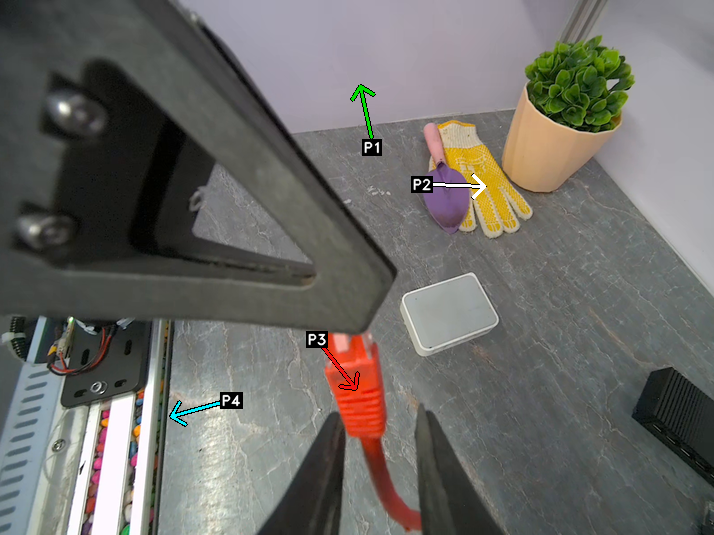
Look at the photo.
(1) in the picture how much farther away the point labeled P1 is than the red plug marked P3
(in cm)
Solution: 45.1 cm
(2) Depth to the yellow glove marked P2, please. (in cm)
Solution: 47.1 cm
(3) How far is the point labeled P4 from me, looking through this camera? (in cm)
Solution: 32.2 cm
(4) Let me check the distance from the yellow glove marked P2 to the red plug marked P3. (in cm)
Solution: 47.2 cm
